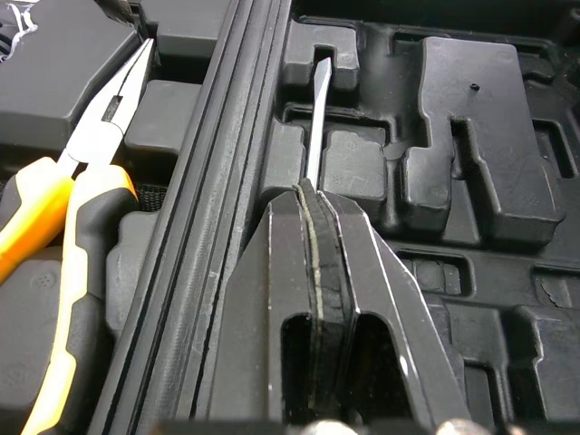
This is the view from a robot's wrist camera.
The front-to-back separation from the surface at (162, 373) back to the surface at (370, 82) is 7.0 centimetres.
Relative to the camera, the surface at (32, 297) sits at a depth of 9.6 centimetres.
Ranking the surface at (393, 236) and the surface at (535, 406) by depth, the farther comes out as the surface at (393, 236).
